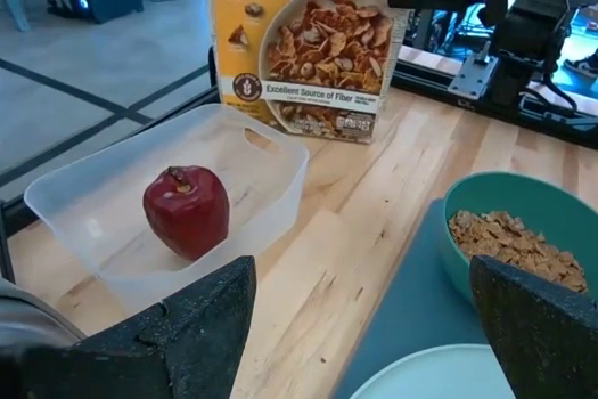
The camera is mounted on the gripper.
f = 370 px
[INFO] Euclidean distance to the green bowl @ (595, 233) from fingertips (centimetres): 30.6
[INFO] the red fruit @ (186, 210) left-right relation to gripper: left
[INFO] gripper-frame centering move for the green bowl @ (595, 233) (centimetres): 22.1 right, then 7.4 down
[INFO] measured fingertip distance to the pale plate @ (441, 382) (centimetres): 20.0
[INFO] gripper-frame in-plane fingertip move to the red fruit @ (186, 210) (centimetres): 11.9 left, then 4.0 down
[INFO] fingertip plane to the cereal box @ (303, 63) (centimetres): 37.7
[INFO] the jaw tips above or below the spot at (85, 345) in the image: above
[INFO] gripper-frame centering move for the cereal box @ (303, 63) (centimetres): 4.4 left, then 6.9 up
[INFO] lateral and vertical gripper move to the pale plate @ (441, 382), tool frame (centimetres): 6.9 right, then 15.3 down
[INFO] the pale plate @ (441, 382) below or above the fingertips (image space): below
